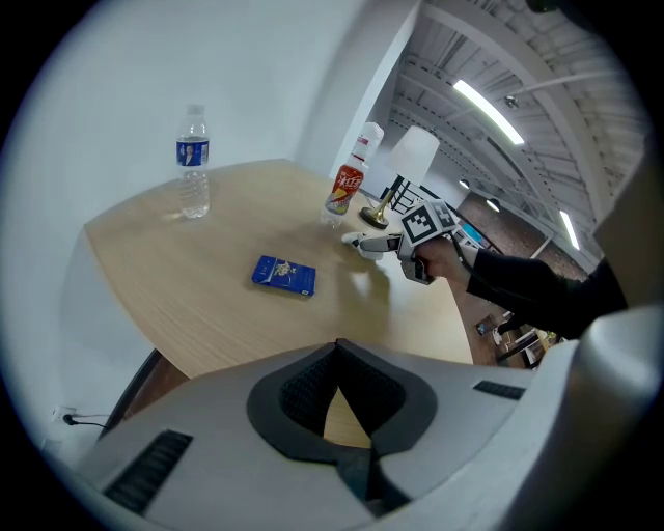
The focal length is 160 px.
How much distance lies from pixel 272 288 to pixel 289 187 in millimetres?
457

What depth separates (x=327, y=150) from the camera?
1.045m

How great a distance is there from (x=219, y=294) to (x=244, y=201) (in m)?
0.289

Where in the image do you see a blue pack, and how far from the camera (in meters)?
(282, 275), 0.255 meters

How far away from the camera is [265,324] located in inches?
7.81

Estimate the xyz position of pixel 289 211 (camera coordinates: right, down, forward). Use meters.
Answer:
(-0.126, -0.150, 0.429)

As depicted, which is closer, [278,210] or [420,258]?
[420,258]

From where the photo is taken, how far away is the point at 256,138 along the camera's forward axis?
55.9cm

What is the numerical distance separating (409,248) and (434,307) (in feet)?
0.742

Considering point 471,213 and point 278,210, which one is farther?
point 471,213

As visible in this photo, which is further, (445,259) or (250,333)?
(445,259)

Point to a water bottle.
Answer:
[192,165]

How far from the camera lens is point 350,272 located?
0.346 m

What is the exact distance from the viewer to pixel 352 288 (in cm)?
31.3

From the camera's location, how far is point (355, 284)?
32.5 cm

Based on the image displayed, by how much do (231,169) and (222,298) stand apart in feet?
1.838

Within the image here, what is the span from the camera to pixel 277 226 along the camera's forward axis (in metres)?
0.357

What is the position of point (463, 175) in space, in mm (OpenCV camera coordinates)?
(4676, -3152, 4235)

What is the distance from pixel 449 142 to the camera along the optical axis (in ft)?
11.463
